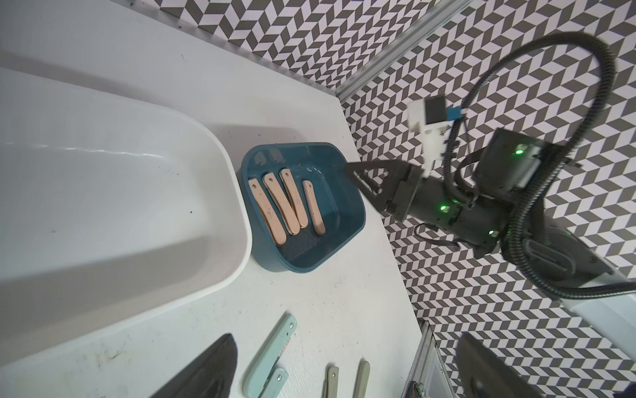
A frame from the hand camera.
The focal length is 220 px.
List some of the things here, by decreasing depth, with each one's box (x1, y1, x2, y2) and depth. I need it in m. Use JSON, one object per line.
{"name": "blue plastic bin", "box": [237, 143, 365, 273], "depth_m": 0.475}
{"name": "beige knife handle", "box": [302, 180, 326, 236], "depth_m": 0.418}
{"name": "light green knife handle", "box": [353, 361, 370, 398], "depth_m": 0.390}
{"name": "beige knife handle", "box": [280, 168, 308, 229], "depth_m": 0.389}
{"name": "beige knife handle", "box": [263, 173, 300, 235], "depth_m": 0.372}
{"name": "beige knife handle", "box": [248, 178, 287, 246], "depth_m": 0.344}
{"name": "light green knife handle", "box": [243, 314, 297, 398], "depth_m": 0.254}

